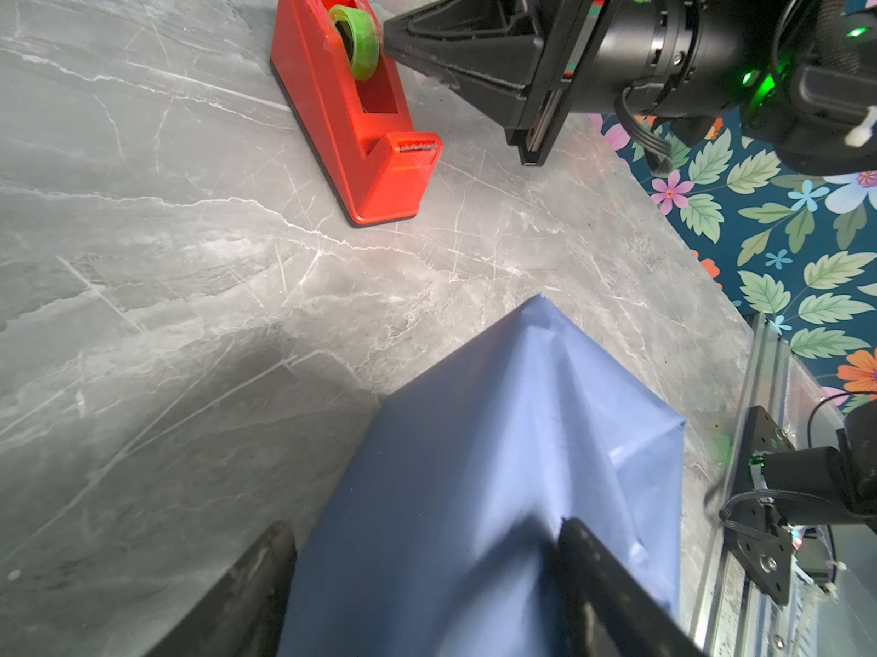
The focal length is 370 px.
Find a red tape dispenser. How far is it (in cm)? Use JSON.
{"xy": [341, 83], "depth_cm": 23.6}
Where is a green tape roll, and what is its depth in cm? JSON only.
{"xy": [356, 26], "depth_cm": 23.8}
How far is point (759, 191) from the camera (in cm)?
53.0
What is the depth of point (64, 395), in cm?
16.2
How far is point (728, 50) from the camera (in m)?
0.187
